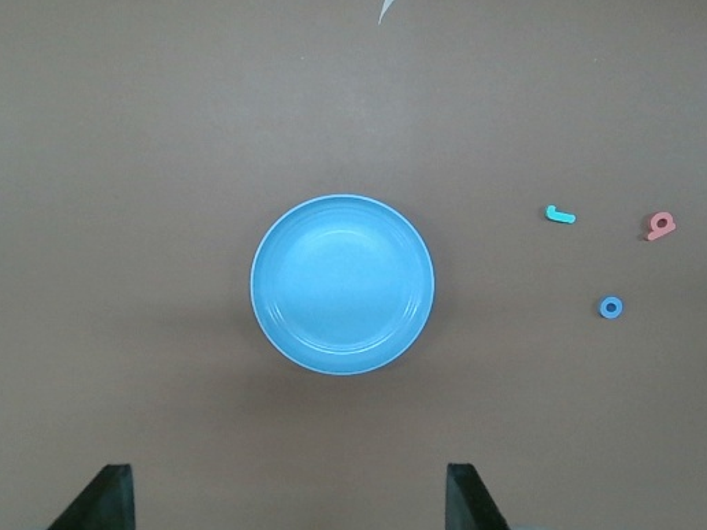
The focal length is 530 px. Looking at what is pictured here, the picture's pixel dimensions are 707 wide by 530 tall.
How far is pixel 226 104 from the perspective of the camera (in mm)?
562

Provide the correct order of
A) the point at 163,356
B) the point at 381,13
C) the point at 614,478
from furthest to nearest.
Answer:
the point at 614,478
the point at 163,356
the point at 381,13

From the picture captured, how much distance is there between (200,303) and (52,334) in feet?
0.580

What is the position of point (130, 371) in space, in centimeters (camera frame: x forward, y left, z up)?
(59.7, 25.8, -12.4)

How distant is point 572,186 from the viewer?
0.591m

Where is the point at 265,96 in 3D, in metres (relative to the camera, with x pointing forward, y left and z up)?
(0.563, 0.095, 0.179)

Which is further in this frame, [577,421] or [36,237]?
[577,421]

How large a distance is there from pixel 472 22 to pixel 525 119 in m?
0.116

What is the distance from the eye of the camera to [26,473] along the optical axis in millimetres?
608

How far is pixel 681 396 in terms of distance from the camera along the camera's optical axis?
0.628 meters

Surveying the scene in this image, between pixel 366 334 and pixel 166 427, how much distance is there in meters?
0.260

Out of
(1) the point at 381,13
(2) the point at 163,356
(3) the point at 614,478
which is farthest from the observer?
(3) the point at 614,478

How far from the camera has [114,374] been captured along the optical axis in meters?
0.597

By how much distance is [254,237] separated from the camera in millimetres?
583

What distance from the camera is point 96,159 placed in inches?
22.20

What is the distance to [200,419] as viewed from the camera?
1.996ft

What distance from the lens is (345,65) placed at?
563 millimetres

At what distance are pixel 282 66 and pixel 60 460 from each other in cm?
52.4

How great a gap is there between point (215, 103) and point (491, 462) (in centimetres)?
51.4

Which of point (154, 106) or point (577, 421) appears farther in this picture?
point (577, 421)

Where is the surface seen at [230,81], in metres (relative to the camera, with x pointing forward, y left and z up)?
(0.559, 0.131, 0.195)

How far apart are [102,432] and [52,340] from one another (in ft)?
0.401

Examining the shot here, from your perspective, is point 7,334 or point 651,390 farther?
point 651,390
